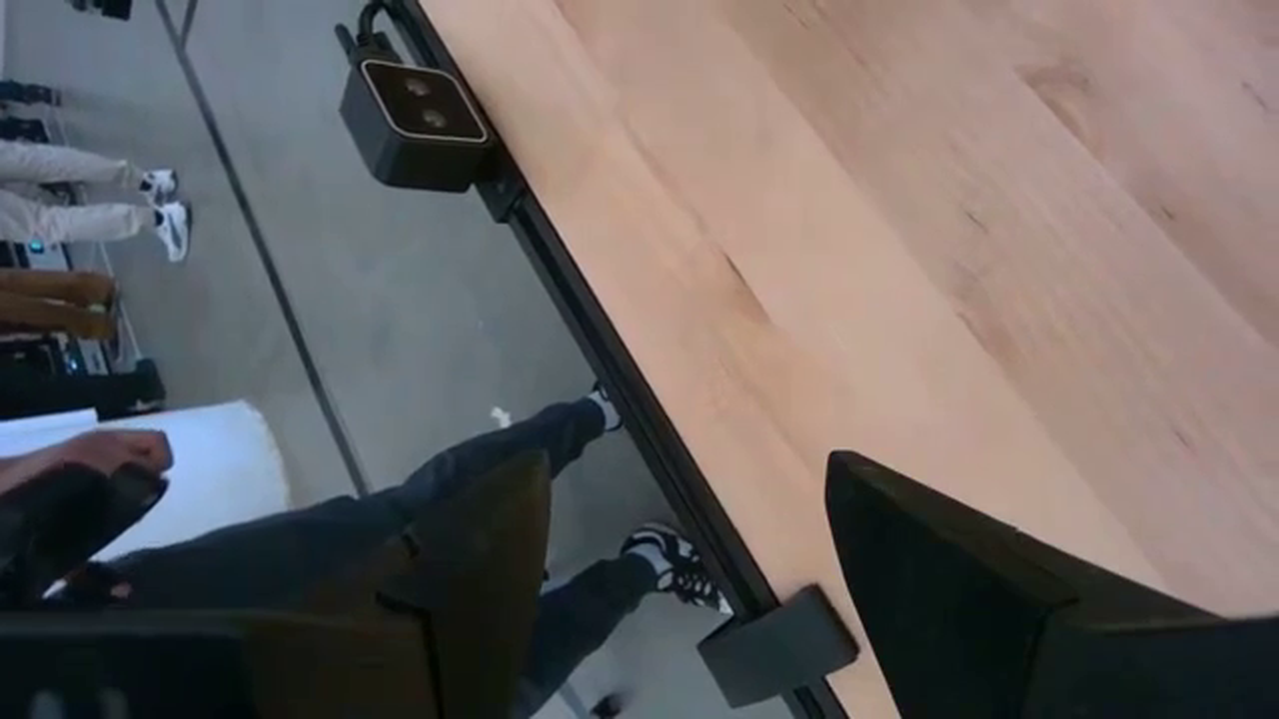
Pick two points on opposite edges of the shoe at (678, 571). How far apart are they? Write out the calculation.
Actual span ≈ 20.1 cm
Endpoints: (639, 530), (713, 608)
Span in the image = √((713 - 639)² + (608 - 530)²) = 108 px
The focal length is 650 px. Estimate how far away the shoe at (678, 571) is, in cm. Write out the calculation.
Depth = focal length · actual span / span in the image = 650 · 20.1 / 108 = 121.0 cm
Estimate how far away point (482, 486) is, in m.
0.09
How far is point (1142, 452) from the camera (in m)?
0.15
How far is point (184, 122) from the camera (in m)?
2.60
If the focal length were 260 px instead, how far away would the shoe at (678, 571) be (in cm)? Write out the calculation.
Depth = focal length · actual span / span in the image = 260 · 20.1 / 108 = 48.4 cm
